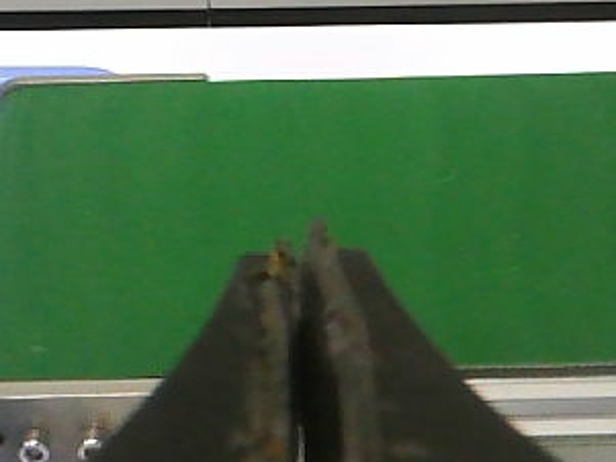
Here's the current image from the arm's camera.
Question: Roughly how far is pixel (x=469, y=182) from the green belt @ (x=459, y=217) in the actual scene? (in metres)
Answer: 0.019 metres

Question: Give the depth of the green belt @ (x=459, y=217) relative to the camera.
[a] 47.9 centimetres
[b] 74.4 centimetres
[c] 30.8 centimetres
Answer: c

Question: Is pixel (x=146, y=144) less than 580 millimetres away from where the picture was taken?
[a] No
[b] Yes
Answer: b

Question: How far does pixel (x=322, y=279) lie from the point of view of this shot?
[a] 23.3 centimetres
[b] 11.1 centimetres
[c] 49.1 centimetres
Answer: b

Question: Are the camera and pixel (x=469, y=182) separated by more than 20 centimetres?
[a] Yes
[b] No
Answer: a

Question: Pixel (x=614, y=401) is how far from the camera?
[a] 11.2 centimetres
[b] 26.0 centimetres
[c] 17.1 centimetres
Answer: b

